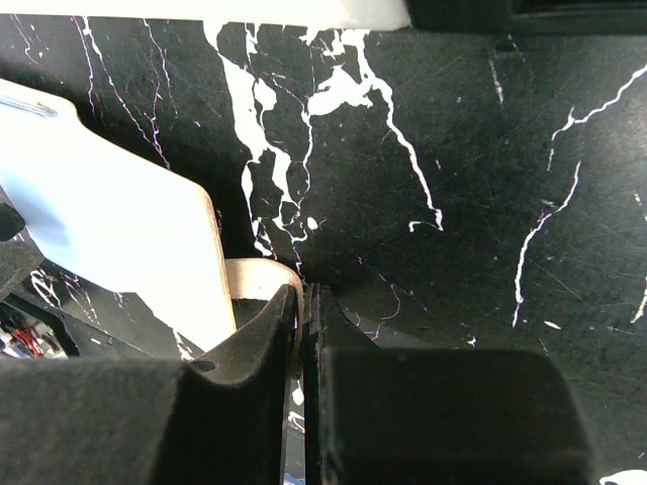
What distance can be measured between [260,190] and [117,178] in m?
0.061

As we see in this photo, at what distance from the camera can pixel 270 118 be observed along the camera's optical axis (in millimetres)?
120

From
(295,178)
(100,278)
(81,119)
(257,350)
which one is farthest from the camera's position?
(100,278)

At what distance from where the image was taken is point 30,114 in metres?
0.159

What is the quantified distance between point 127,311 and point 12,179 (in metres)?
0.094

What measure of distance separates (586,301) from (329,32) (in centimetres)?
9.8

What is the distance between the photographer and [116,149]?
147mm

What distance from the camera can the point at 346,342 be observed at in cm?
8.8

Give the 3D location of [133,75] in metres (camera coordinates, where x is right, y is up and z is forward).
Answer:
(-0.065, 0.058, 0.134)

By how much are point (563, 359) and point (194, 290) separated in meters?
0.137

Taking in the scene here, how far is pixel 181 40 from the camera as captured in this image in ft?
0.388

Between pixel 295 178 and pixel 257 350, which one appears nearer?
pixel 257 350

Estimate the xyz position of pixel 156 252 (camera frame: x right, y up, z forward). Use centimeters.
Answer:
(-7.1, -0.2, 16.8)

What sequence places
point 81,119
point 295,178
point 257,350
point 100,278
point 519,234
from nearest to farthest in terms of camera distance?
point 257,350
point 519,234
point 295,178
point 81,119
point 100,278

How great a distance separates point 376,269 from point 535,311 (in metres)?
0.049

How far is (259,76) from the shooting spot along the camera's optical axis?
4.46 inches

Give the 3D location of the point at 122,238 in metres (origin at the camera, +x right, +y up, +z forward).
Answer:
(-0.090, 0.003, 0.177)

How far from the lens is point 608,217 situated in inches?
3.64

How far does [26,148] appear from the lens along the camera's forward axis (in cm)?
17.1

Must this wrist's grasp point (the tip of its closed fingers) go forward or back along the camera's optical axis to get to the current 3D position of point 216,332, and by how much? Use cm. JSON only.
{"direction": "forward", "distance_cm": 2.8}

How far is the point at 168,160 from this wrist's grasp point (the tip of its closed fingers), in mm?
71

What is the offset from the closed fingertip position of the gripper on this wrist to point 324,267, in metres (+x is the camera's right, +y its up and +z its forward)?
(0.008, 0.009, -0.005)

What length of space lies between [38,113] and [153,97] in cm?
5.9

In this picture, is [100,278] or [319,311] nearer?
[319,311]

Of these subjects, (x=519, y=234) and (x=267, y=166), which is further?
(x=267, y=166)

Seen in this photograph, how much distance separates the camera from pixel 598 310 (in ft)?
0.348

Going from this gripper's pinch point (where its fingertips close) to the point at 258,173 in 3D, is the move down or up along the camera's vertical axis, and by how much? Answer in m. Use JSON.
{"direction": "up", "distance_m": 0.041}
